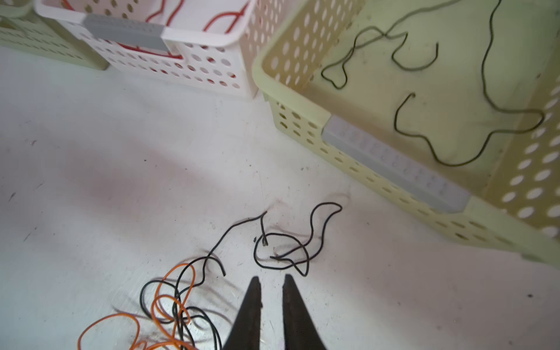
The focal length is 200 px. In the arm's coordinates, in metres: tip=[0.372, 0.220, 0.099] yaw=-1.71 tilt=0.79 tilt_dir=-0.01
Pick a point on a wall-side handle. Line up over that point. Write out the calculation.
Wall-side handle: at (421, 181)
Going straight down, the gripper lands at: (279, 265)
Offset right in the picture ≈ 0.081 m
Offset up in the picture ≈ 0.047 m
Picture right, in the arm's axes = (cos(yaw), sin(yaw)) = (cos(-1.71), sin(-1.71)) = (-0.139, -0.990)
Picture up, in the arm's axes = (-sin(yaw), cos(yaw)) = (0.990, -0.139)
Move = offset right × picture right + offset up × picture up = 0.081 × (-0.139, -0.990) + 0.047 × (0.990, -0.139) = (0.035, -0.087) m
Target = tip + move = (0.372, 0.220) + (0.035, -0.087) = (0.407, 0.133) m
Distance to move = √(0.035² + (-0.087)²) = 0.094 m
Lined up before moving (within 0.02 m)? 0.094 ≥ 0.02, so no
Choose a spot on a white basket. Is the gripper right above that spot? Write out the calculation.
White basket: at (211, 62)
Going straight down, the gripper lands at: (279, 265)
Offset right in the picture ≈ -0.054 m
Offset up in the picture ≈ 0.164 m
Picture right, in the arm's axes = (cos(yaw), sin(yaw)) = (cos(-1.71), sin(-1.71)) = (-0.139, -0.990)
Picture up, in the arm's axes = (-sin(yaw), cos(yaw)) = (0.990, -0.139)
Move = offset right × picture right + offset up × picture up = -0.054 × (-0.139, -0.990) + 0.164 × (0.990, -0.139) = (0.170, 0.031) m
Target = tip + move = (0.372, 0.220) + (0.170, 0.031) = (0.542, 0.251) m
Distance to move = √(0.170² + 0.031²) = 0.173 m
Lined up (within 0.02 m)? 0.173 ≥ 0.02, so no
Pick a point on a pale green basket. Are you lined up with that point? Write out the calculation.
Pale green basket: at (43, 44)
Going straight down, the gripper lands at: (279, 265)
Offset right in the picture ≈ -0.277 m
Offset up in the picture ≈ 0.235 m
Picture right, in the arm's axes = (cos(yaw), sin(yaw)) = (cos(-1.71), sin(-1.71)) = (-0.139, -0.990)
Picture up, in the arm's axes = (-sin(yaw), cos(yaw)) = (0.990, -0.139)
Move = offset right × picture right + offset up × picture up = -0.277 × (-0.139, -0.990) + 0.235 × (0.990, -0.139) = (0.271, 0.242) m
Target = tip + move = (0.372, 0.220) + (0.271, 0.242) = (0.643, 0.462) m
Distance to move = √(0.271² + 0.242²) = 0.363 m
Lined up (within 0.02 m)? 0.363 ≥ 0.02, so no
